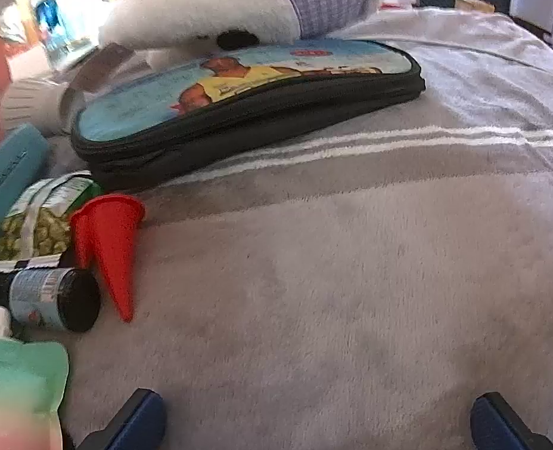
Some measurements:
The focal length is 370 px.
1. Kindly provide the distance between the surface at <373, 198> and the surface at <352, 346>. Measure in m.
About 0.077 m apart.
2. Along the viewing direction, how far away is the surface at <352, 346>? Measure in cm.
Somewhere near 11.6 cm.
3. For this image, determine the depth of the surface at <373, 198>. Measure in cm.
That's 16.8 cm.
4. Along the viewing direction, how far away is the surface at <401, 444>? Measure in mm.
Depth: 89 mm.
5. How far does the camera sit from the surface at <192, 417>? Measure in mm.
Maybe 104 mm.
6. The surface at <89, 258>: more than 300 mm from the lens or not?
Nope.
